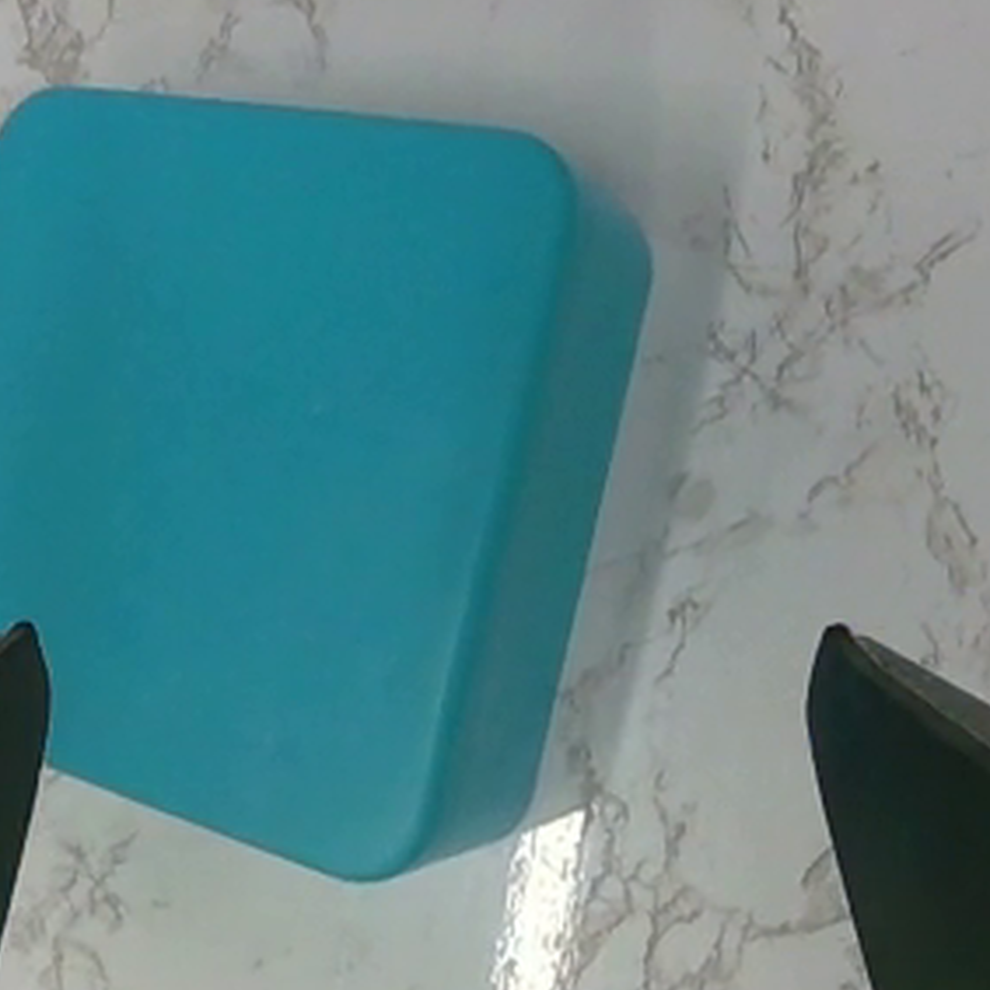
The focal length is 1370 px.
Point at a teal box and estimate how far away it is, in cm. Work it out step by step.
Position in the image: (285, 372)
Opposite edges: (181, 814), (346, 116)
Apparent size = √((346 - 181)² + (814 - 116)²) = 717 px
Real size ≈ 17.9 cm
Depth = focal length · real size / apparent size = 1370 · 17.9 / 717 = 34.2 cm
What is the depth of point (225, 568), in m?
0.342
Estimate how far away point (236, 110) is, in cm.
35.8
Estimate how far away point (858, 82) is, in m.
0.356
